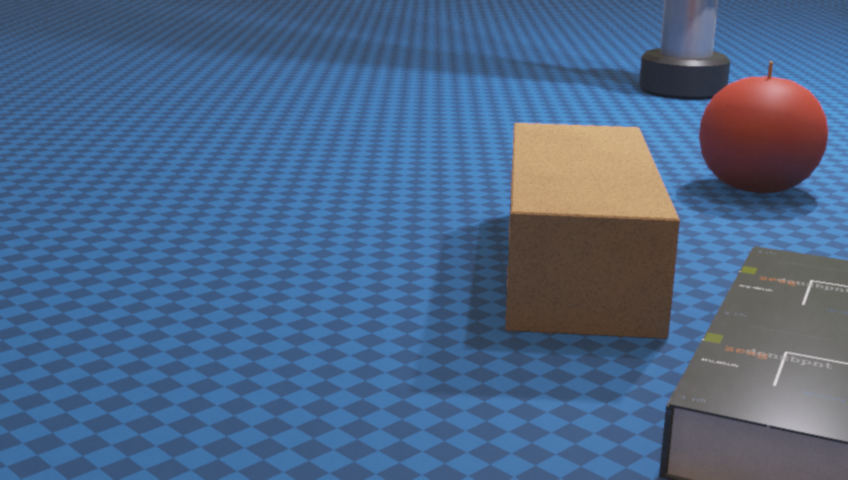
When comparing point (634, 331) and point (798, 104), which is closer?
point (634, 331)

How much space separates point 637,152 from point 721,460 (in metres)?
0.24

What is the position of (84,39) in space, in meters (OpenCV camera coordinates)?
(-0.382, -0.226, 1.238)

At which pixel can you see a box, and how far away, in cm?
[589,234], 46.8 cm

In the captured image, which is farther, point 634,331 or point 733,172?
point 733,172

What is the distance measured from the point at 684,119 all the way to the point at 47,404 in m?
0.62

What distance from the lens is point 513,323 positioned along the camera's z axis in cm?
48.4

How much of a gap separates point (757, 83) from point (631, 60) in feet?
1.65

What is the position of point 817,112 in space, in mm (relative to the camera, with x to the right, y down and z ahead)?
(240, -78, 670)

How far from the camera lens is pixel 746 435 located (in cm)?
35.7

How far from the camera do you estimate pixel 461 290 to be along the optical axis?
0.53 m

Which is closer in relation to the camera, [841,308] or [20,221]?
[841,308]

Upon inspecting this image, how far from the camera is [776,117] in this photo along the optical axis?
2.162 feet

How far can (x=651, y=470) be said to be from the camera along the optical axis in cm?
37.7

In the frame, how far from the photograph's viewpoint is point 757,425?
13.95 inches

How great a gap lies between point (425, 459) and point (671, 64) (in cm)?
66.8

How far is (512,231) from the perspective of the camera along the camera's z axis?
1.544ft

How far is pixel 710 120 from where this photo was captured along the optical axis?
68.5cm
